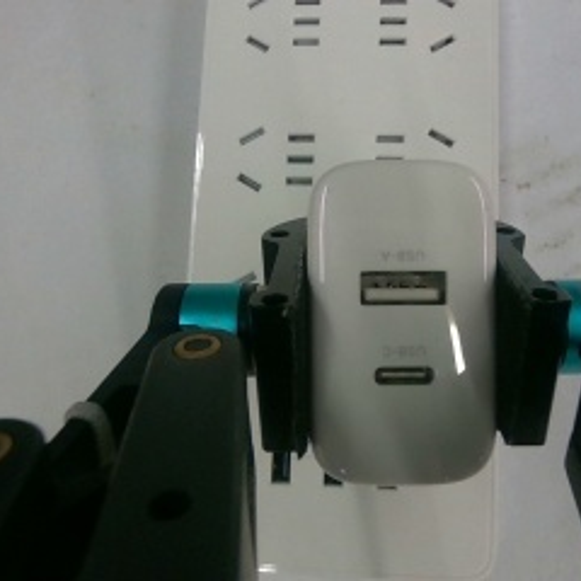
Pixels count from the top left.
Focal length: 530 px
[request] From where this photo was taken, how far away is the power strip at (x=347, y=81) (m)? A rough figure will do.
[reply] 0.15
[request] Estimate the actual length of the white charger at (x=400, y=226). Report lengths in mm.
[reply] 57
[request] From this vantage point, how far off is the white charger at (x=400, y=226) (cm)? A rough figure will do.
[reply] 9
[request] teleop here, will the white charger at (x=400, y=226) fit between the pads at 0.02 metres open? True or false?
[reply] false
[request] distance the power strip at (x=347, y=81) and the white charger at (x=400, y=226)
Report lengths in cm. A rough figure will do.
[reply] 8
